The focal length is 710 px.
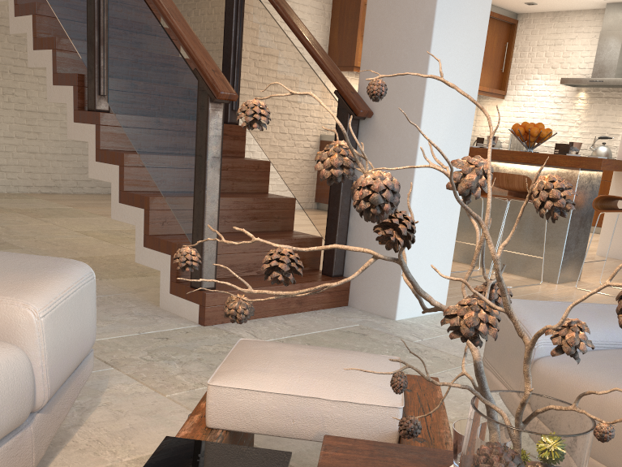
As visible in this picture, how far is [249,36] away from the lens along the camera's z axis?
446cm

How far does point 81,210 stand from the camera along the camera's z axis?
713 cm

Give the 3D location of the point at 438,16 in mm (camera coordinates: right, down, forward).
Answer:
(599, -1000, 3589)

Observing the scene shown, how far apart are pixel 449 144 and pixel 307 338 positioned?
131 cm

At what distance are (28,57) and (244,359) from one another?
11.7ft

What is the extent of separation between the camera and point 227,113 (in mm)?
4578

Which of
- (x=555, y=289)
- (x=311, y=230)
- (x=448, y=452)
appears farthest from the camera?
(x=311, y=230)

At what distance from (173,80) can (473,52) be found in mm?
1521

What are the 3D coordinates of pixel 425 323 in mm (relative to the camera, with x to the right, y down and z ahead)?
(610, 477, 3755)

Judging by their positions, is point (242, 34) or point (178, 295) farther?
point (242, 34)

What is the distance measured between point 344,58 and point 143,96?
18.0 ft

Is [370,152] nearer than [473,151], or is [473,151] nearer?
[370,152]

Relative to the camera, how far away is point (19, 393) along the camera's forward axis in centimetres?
151

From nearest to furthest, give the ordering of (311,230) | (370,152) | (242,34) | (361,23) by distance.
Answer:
(370,152), (242,34), (311,230), (361,23)

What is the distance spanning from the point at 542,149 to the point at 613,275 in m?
10.6

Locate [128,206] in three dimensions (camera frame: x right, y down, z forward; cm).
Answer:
(-95, -13, 374)

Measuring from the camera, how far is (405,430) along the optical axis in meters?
0.75

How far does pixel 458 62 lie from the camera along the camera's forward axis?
3.76m

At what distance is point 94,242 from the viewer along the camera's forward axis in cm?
536

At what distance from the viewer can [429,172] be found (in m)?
3.75

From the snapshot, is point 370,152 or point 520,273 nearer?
point 370,152

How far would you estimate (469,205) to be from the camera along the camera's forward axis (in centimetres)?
589

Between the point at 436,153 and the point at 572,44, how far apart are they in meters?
7.53
